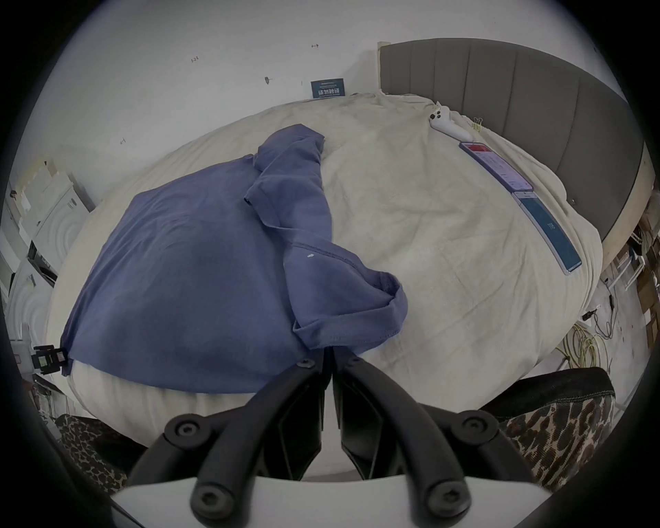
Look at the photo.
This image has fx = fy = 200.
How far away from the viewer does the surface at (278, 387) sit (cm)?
I'd say 6.6 centimetres.
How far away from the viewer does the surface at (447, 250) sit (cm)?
I'd say 16.5 centimetres.
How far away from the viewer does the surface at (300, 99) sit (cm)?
I'd say 79.9 centimetres.
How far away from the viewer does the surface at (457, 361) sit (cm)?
I'd say 11.7 centimetres.
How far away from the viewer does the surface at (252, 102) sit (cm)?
I'd say 74.5 centimetres.
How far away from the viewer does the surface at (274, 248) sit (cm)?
I'd say 18.4 centimetres.
